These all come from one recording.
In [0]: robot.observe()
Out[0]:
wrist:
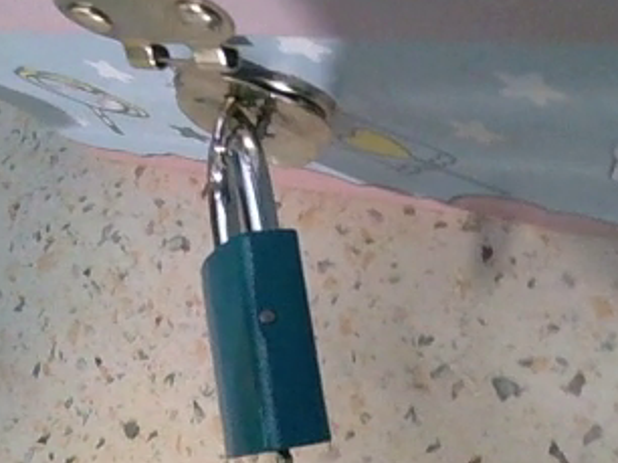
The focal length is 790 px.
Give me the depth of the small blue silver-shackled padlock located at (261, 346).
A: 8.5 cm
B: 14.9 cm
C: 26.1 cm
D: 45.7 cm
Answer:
A
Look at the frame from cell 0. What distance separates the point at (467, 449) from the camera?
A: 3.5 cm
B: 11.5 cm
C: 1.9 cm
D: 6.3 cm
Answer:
B
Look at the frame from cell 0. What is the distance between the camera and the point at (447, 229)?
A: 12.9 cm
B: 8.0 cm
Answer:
A
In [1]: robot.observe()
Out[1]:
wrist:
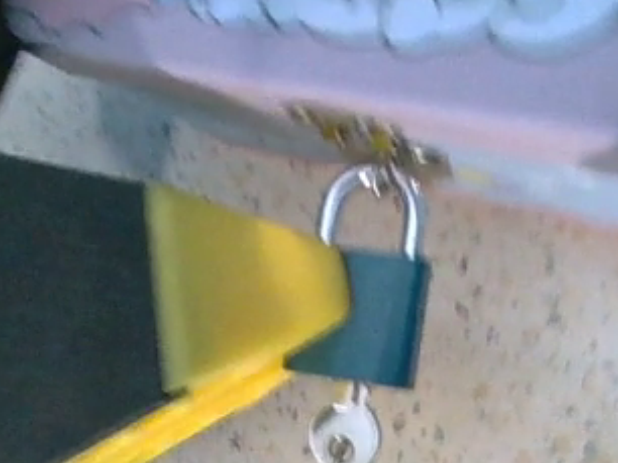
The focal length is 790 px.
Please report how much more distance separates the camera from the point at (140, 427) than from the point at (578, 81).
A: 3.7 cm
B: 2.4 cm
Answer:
B
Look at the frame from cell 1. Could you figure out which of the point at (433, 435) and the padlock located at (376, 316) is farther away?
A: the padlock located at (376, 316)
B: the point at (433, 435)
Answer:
B
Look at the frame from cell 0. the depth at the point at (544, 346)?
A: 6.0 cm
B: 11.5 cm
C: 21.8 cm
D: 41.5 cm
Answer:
B
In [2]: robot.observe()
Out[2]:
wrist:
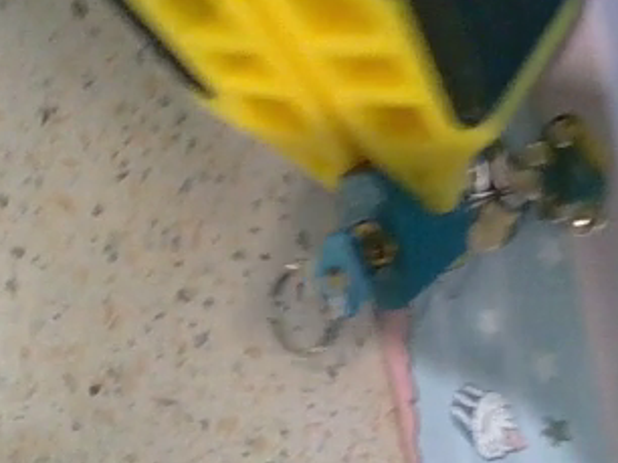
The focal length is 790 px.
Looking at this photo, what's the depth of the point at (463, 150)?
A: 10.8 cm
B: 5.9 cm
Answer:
A
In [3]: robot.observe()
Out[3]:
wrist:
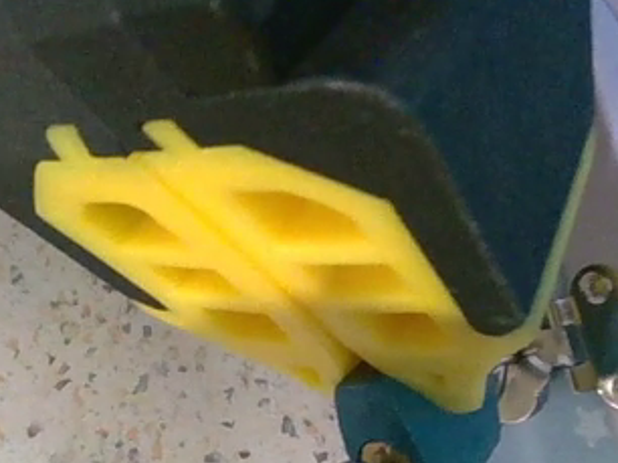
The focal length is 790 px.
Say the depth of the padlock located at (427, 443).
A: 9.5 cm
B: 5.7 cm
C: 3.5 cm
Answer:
A
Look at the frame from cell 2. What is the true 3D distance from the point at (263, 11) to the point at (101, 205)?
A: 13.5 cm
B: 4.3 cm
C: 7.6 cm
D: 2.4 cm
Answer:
C
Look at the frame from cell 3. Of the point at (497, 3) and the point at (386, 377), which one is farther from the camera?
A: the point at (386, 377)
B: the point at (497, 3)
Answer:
A
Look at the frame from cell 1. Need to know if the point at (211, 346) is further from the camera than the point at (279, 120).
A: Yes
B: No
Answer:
B
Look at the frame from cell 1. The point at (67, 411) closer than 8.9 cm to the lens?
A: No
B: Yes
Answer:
A
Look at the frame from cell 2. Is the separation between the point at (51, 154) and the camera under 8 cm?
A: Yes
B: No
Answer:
B
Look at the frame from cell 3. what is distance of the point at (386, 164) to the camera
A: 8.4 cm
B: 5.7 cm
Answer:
B
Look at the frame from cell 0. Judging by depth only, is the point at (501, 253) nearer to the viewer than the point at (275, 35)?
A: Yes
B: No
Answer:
B
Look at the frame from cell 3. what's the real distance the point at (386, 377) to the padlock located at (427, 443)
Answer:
1.0 cm
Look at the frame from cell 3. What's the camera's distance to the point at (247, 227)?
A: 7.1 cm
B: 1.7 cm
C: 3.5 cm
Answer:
A
